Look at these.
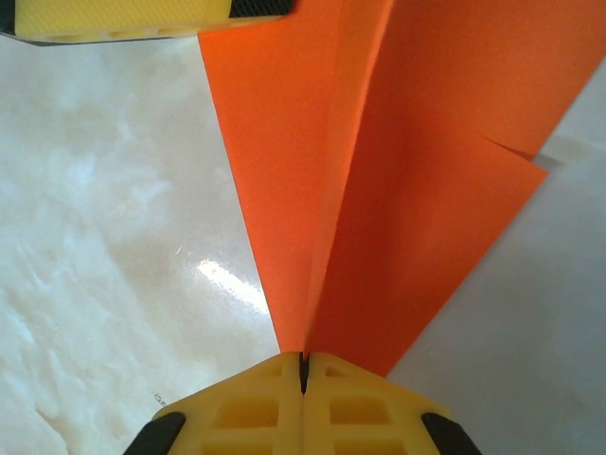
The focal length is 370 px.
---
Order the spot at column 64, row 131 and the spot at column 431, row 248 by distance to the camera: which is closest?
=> the spot at column 431, row 248
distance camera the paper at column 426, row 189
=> 0.09m
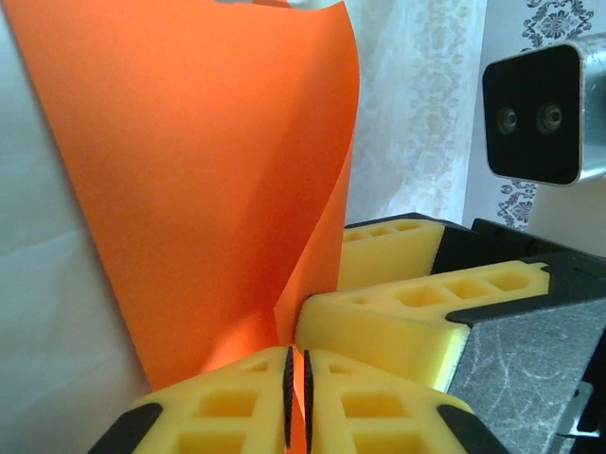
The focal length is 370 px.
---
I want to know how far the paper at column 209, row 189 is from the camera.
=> 0.09m
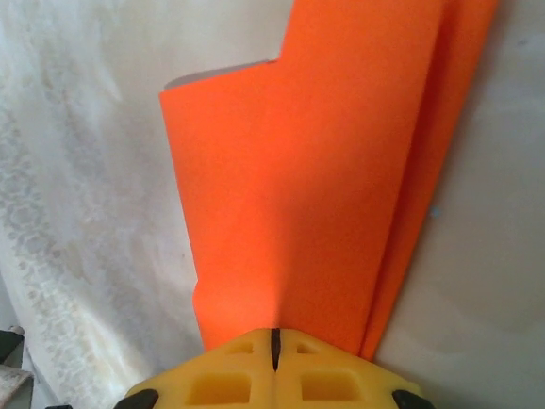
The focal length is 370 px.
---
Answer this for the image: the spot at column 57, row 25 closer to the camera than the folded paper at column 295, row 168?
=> no
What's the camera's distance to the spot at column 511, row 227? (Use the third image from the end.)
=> 0.08m
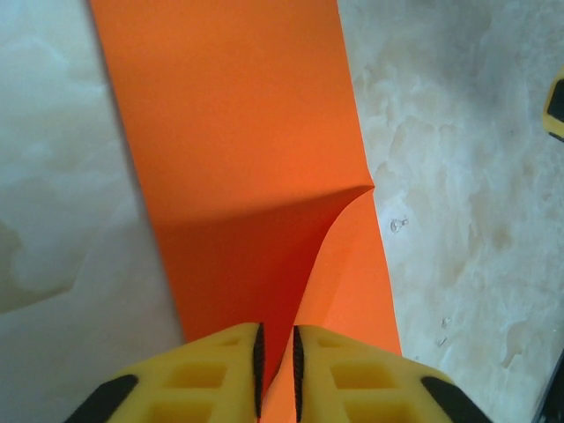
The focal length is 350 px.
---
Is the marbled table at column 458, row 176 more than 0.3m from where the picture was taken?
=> no
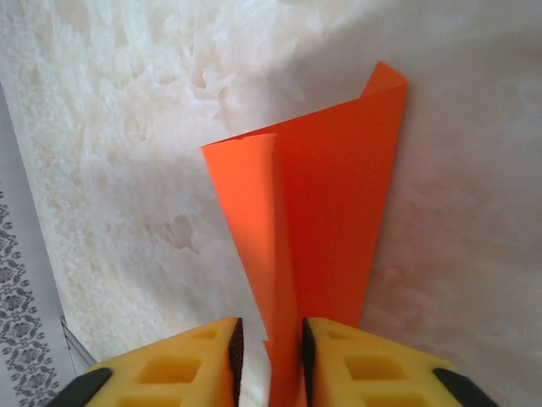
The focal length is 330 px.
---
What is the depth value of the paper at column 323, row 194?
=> 0.12m
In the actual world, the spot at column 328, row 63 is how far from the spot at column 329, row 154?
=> 0.04m
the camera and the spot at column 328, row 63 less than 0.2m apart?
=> yes
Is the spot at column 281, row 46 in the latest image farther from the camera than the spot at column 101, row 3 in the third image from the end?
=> yes
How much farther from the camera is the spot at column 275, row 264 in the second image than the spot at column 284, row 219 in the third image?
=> 0.03m
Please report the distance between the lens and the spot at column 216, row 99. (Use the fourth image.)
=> 0.11m
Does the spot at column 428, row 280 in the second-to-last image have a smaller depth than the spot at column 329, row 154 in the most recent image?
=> no
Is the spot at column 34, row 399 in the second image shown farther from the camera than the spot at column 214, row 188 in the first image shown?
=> no
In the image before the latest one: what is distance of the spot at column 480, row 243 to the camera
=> 0.22m
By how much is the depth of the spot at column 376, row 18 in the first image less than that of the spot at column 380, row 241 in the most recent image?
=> 0.05m
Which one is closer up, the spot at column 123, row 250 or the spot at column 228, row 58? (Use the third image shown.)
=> the spot at column 228, row 58
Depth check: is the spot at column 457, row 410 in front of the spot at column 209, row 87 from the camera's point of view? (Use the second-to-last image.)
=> yes
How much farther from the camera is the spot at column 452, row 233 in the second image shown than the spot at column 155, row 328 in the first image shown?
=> 0.02m
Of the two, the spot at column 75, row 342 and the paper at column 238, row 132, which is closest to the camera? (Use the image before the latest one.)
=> the spot at column 75, row 342
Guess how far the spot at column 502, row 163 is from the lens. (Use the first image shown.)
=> 0.08m
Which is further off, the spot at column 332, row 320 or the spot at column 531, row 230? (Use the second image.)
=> the spot at column 531, row 230
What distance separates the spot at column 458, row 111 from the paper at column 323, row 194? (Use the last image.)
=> 0.05m
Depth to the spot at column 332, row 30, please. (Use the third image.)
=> 0.06m
